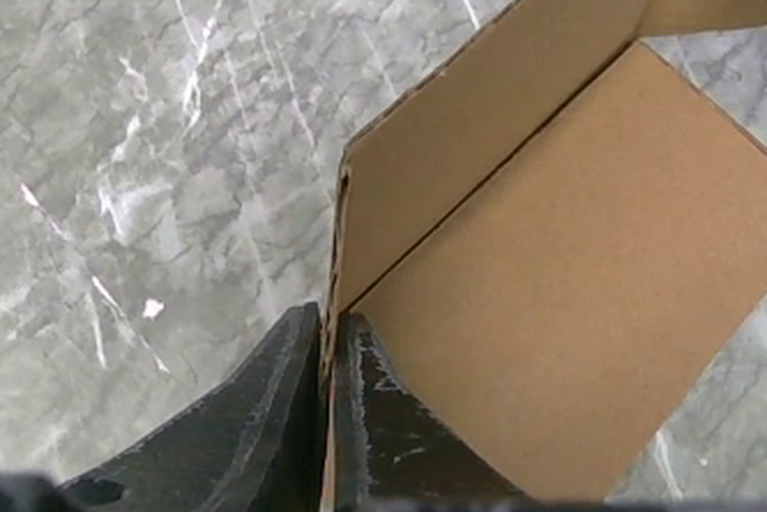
Relative to the hand, does the cardboard at (563, 229) fall on the left or right? Answer: right
Determine the axial distance between the fingertips and the cardboard at (563, 229). I need it in mm. Digits only. Answer: 38
